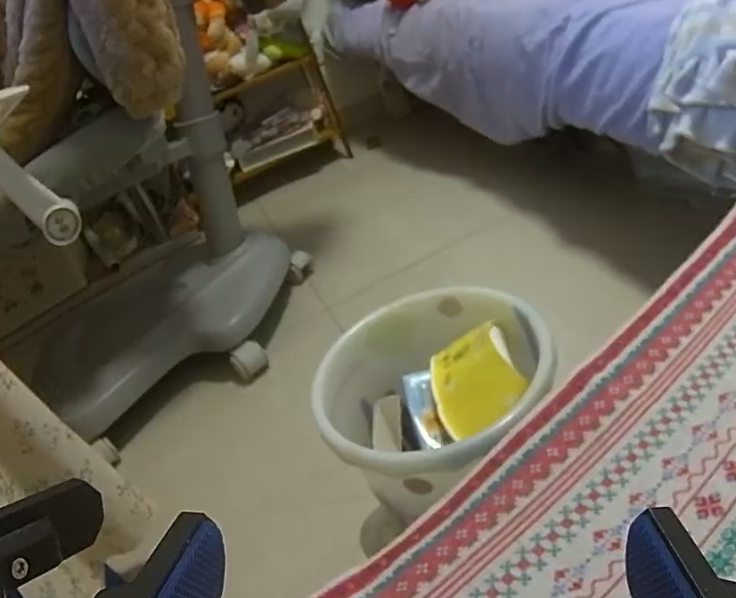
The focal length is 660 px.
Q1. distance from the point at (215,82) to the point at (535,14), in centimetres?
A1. Straight line: 95.0cm.

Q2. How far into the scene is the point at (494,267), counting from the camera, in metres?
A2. 1.137m or so.

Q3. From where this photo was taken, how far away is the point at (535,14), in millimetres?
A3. Its depth is about 1009mm.

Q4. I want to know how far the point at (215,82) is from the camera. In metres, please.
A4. It's about 1.669m away.

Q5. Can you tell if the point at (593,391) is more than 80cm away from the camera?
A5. No

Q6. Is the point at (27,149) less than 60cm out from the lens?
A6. No

